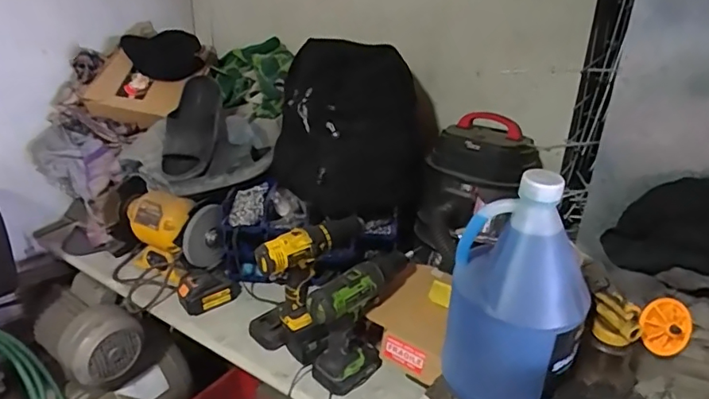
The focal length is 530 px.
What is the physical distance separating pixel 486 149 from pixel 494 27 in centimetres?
39.3

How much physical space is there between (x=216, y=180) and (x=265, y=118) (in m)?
0.217

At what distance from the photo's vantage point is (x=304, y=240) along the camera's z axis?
95.5 centimetres

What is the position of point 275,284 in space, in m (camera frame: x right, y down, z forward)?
(-0.191, 0.207, 1.278)

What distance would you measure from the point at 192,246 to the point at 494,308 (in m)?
0.875

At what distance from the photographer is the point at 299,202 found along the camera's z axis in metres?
1.297

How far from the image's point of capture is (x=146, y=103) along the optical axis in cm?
143.6

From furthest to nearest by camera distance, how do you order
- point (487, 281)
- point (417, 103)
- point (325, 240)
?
point (417, 103), point (325, 240), point (487, 281)

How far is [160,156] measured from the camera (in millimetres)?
1339

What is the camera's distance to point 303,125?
3.968 ft

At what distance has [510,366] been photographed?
0.550 metres

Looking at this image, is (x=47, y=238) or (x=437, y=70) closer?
(x=437, y=70)

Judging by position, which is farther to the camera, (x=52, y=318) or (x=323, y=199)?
(x=52, y=318)

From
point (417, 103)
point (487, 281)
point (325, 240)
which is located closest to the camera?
point (487, 281)

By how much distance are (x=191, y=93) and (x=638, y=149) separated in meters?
1.059

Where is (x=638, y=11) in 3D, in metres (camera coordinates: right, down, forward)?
(0.351, -0.232, 0.651)

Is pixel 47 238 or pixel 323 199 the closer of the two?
pixel 323 199

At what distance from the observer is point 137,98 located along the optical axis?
1.426m

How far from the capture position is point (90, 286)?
4.622 feet

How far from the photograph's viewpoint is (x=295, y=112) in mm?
1244

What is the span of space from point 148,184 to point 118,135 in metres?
0.200

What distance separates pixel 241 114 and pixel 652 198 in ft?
3.308

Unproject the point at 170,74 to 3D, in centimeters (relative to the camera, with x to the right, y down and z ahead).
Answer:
(-54.1, -36.8, 155.1)
